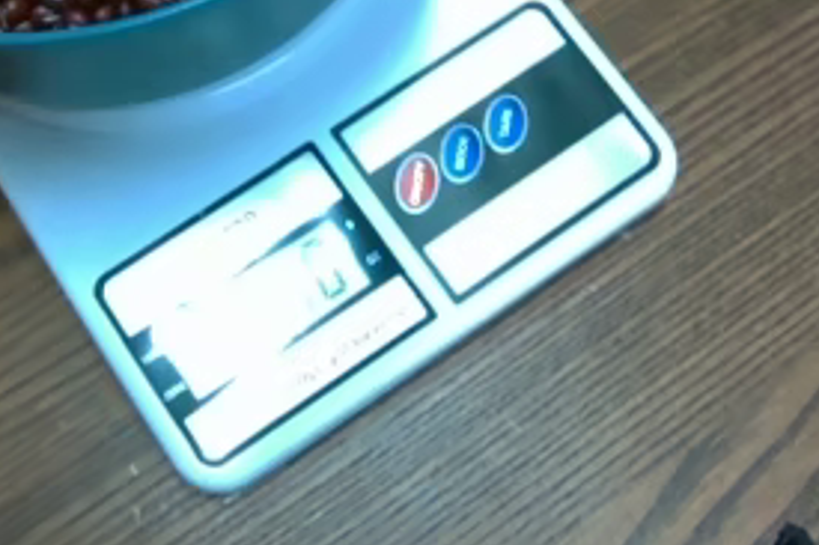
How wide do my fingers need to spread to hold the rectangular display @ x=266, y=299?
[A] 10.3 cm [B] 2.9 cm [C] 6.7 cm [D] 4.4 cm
C
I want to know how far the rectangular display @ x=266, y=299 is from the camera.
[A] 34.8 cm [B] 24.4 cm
B
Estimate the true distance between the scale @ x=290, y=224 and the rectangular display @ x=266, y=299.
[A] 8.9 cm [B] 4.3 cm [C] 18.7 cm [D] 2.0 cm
D
